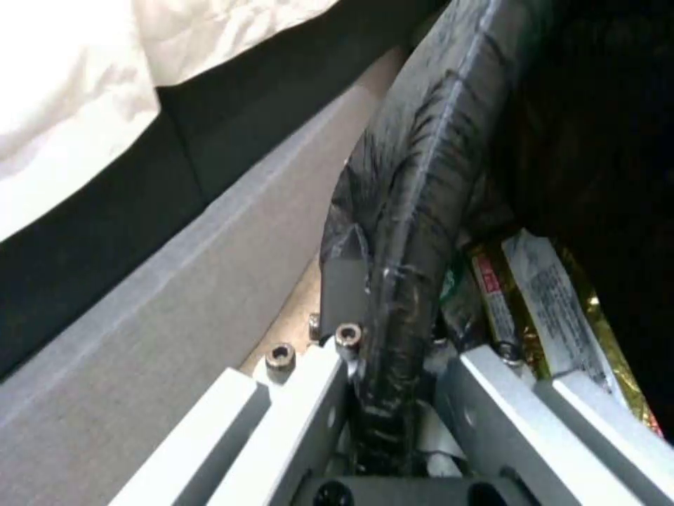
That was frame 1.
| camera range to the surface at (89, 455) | 37.1 cm |
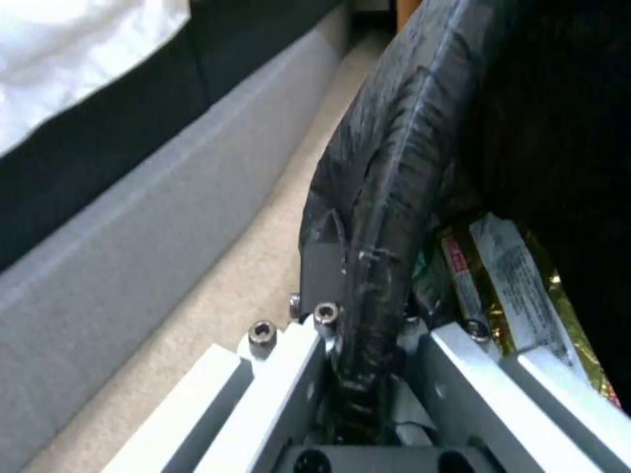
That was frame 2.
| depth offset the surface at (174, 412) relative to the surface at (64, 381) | -33.8 cm |
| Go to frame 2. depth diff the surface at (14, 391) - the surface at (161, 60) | -9.3 cm |
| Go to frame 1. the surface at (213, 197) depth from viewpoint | 47.7 cm |
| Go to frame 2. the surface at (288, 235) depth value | 61.9 cm |
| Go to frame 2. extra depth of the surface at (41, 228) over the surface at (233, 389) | 28.8 cm |
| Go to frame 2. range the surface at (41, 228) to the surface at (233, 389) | 41.6 cm |
